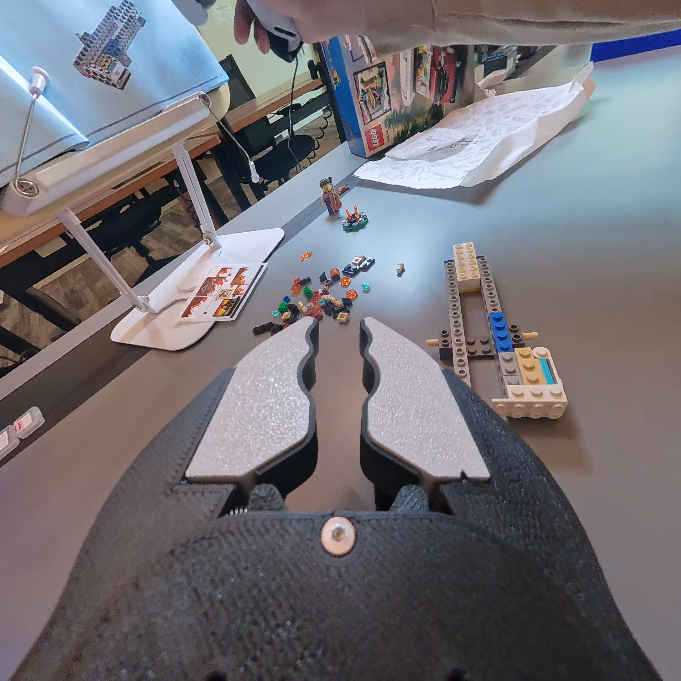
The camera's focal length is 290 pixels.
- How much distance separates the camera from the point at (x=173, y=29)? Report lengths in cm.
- Close to 27.4 cm.
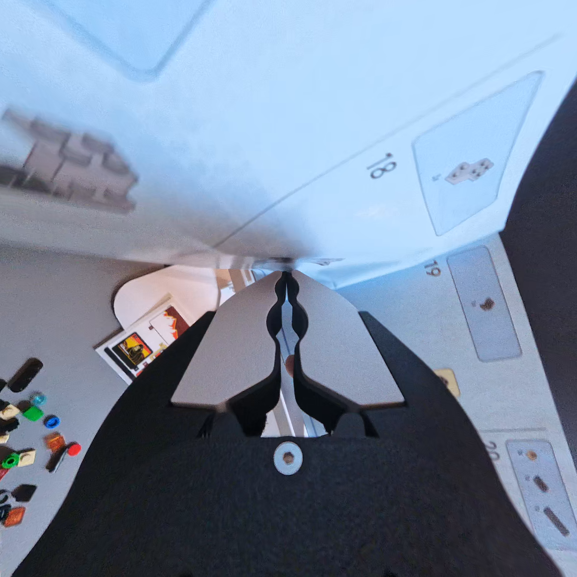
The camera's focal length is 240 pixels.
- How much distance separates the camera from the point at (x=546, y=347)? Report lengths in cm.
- Close to 11.3 cm.
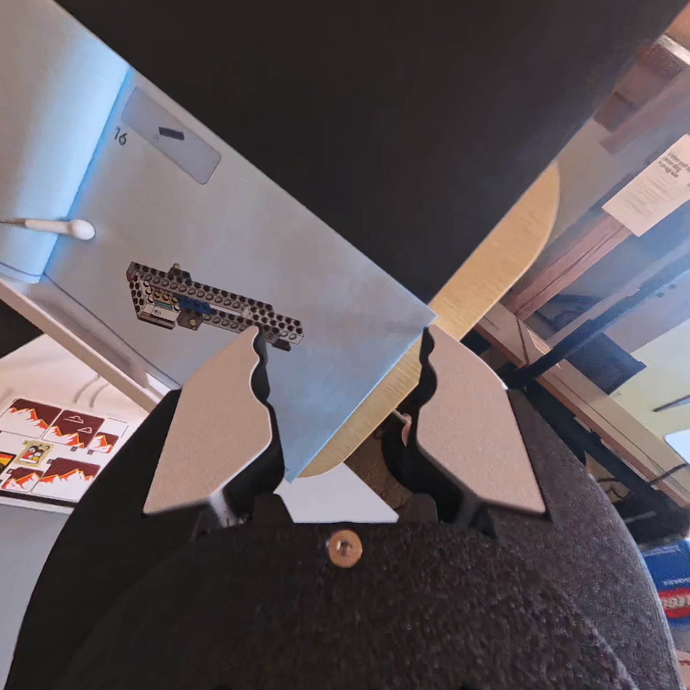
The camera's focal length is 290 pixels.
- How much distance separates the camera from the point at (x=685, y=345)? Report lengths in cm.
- Close to 302.9 cm.
